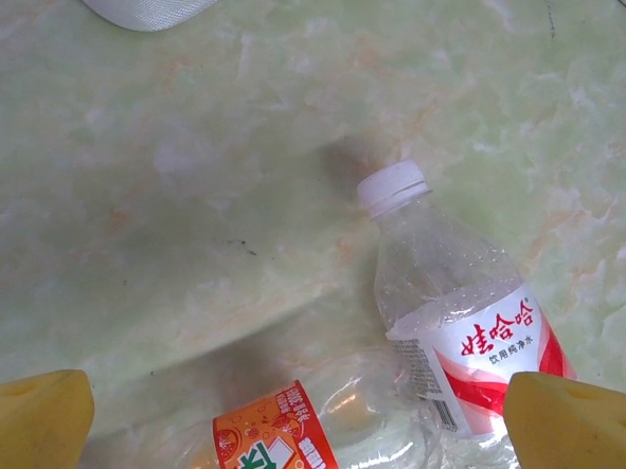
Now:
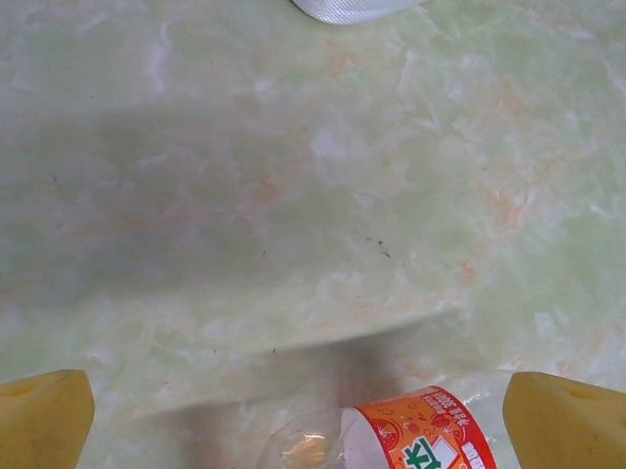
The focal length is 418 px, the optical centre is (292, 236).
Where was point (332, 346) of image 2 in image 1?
[209, 356]
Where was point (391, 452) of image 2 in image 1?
[227, 463]
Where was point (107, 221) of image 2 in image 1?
out of view
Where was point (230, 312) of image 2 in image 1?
[101, 347]
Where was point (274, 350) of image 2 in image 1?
[152, 372]
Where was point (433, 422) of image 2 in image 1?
[274, 424]
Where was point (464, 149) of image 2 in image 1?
[321, 123]
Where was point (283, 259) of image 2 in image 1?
[145, 284]
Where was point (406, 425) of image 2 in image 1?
[247, 431]
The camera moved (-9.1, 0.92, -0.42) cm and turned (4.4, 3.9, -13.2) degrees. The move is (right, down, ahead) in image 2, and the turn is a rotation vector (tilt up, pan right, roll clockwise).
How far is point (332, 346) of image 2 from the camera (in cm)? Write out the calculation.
In image 1: (209, 356)
Lens distortion: small
Corrected for the turn = (209, 356) rotated by (-4.4, -3.9, 13.2) degrees = (147, 367)
Shift in x = 147 - 332 = -185 px
Pixels from centre = 147 - 292 = -145 px
Depth = (focal length * move right - pixels from centre * move ahead) / shift = (418 * (-9.1) - (-145) * (-0.42)) / (-185) = (-3803.8 - 60.9) / (-185) = -3864.7 / (-185) = 20.9 cm
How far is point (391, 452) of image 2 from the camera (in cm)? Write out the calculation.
In image 1: (227, 463)
Lens distortion: small
Corrected for the turn = (227, 463) rotated by (-4.4, -3.9, 13.2) degrees = (137, 485)
Shift in x = 137 - 391 = -254 px
Pixels from centre = 137 - 292 = -155 px
Depth = (focal length * move right - pixels from centre * move ahead) / shift = (418 * (-9.1) - (-155) * (-0.42)) / (-254) = (-3803.8 - 65.1) / (-254) = -3868.9 / (-254) = 15.2 cm
